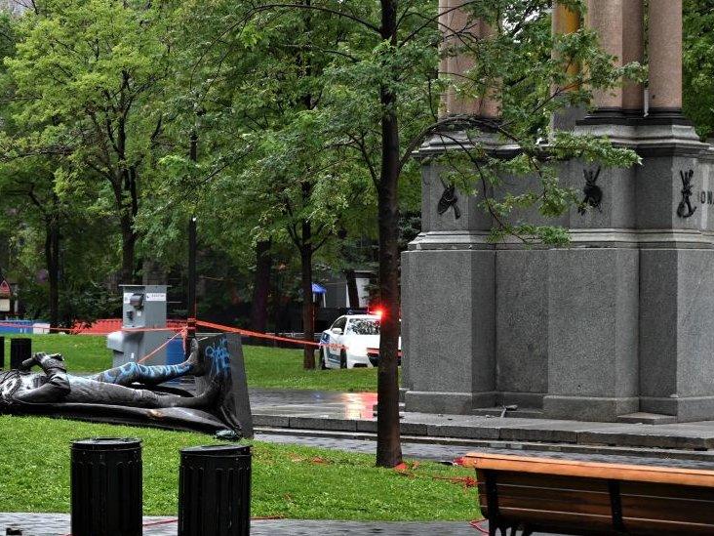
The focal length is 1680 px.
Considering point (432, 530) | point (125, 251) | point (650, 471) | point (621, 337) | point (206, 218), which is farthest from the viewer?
point (125, 251)

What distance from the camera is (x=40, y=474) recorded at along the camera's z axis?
49.2ft

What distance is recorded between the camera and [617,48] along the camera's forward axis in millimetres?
24195

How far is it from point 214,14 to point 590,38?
404cm

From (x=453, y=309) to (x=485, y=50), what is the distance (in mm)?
7798

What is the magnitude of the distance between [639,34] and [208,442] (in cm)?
1066

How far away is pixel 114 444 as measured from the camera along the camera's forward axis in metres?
11.3

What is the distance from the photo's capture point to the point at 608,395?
77.7ft

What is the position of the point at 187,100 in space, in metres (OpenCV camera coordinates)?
(-1.81, -1.80, 17.99)

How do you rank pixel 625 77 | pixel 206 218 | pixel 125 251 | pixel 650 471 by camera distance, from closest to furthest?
pixel 650 471
pixel 625 77
pixel 206 218
pixel 125 251

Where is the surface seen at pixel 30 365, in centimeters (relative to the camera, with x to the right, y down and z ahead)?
(-373, 112, 1922)

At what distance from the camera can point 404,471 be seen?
56.4 feet

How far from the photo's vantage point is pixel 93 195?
55.3m

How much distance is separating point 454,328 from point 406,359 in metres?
1.20

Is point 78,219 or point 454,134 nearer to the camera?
point 454,134

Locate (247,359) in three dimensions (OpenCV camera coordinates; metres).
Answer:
(-2.91, 2.43, 44.56)

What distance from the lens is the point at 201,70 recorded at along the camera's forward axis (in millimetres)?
18244

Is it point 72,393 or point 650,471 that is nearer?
point 650,471

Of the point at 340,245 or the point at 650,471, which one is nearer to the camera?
the point at 650,471

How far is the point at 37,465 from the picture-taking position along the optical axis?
50.5 feet

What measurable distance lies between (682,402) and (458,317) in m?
3.49

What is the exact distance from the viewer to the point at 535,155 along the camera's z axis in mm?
17903

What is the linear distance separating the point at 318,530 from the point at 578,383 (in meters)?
11.9
